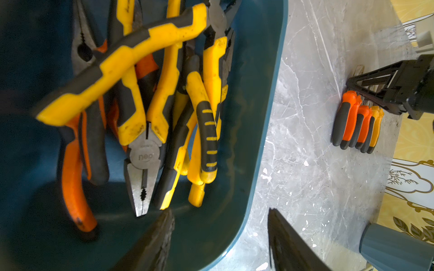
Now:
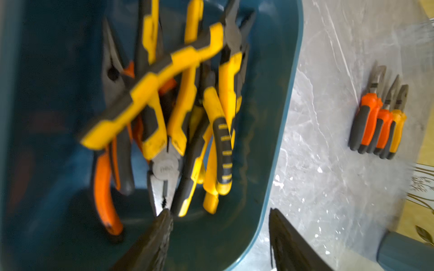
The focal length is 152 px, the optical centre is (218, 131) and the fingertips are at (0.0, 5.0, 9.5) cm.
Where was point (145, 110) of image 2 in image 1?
[120, 89]
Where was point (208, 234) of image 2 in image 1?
[193, 229]
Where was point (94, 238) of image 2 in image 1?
[62, 235]
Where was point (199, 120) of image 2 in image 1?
[183, 107]
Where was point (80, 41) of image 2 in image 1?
[46, 14]
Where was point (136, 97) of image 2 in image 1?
[107, 70]
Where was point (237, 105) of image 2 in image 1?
[223, 92]
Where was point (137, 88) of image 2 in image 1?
[108, 60]
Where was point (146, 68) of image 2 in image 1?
[120, 41]
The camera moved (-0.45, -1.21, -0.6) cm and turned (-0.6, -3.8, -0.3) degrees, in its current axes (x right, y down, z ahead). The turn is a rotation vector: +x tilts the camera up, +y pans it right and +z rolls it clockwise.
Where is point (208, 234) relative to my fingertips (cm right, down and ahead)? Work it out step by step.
Match in image 1: (193, 229)
Lens distortion: small
Without the rotation = (193, 229) rotated by (0.6, 3.8, 0.3) degrees = (203, 226)
Parallax in y = 226 - 234 = -8 px, too small to triangulate
Depth ≈ 15.3 cm
Right of the camera ≈ -1.0 cm
Down from the camera ≈ 9.8 cm
From the fingertips = (right, down, depth) - fingertips = (-1.0, 9.8, 15.3) - (0.0, 5.0, 9.5) = (-1.0, 4.8, 5.8) cm
Between the fingers? no
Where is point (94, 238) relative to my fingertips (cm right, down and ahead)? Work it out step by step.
Match in image 1: (62, 235)
Lens distortion: small
Without the rotation = (62, 235) rotated by (0.6, 3.8, 0.3) degrees = (82, 226)
Parallax in x = 82 - 94 = -12 px
Pixels from centre = 82 - 218 = -136 px
Depth = (focal length · move right - pixels from centre · move ahead) / parallax = (152 · (-0.45) - (-136) · (-0.6)) / (-12) = (-68.4 - 81.6) / (-12) = -150 / (-12) = 12.5 cm
Right of the camera ≈ -10.2 cm
Down from the camera ≈ 8.3 cm
From the fingertips = (right, down, depth) - fingertips = (-10.2, 8.3, 12.5) - (0.0, 5.0, 9.5) = (-10.2, 3.3, 3.0) cm
Between the fingers? no
